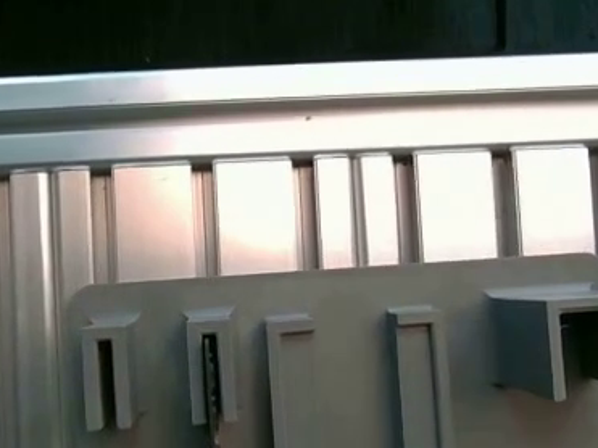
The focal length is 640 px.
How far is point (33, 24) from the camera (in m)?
1.078
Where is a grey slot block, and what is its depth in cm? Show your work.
Location: (419, 369)
Opposite edges: (391, 391), (448, 388)
Size in the image = √((448 - 391)² + (391 - 388)²) = 57 px
Physical size ≈ 2.0 cm
Depth = focal length × physical size / size in the image = 640 × 2.0 / 57 = 22.5 cm
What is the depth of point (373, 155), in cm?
25.3
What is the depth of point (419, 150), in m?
0.253
